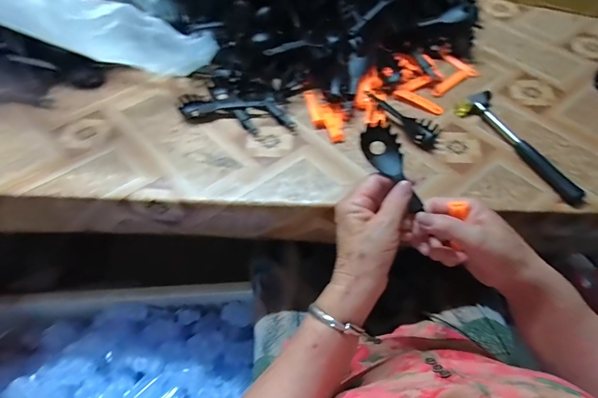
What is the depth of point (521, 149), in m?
0.46
